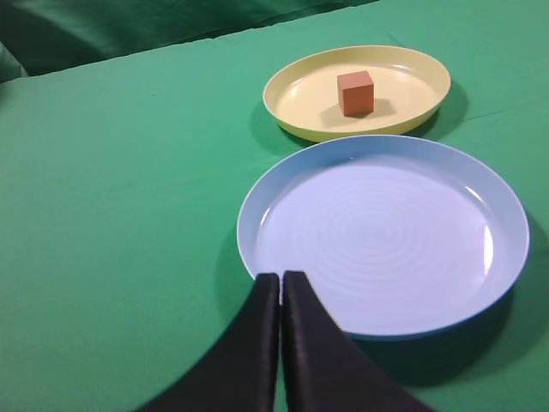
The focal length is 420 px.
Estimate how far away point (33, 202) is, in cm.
41.8
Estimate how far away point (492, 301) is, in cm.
23.7
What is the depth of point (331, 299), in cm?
27.7
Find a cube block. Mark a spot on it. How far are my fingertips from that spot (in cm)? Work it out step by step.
Where the fingertips would meet: pixel (282, 303), depth ~ 12.0 cm
Cube block: pixel (355, 93), depth ~ 43.8 cm
Forward = object depth - fingertip depth = 43.8 - 12.0 = 31.8 cm
Right of the fingertips ~ 8.2 cm
Down from the fingertips ~ -13.4 cm
Total distance = sqrt(forward**2 + right**2 + down**2) = sqrt(31.8**2 + 8.2**2 + (-13.4)**2) = 35.5 cm
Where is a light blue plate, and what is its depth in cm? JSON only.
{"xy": [480, 283], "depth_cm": 27.0}
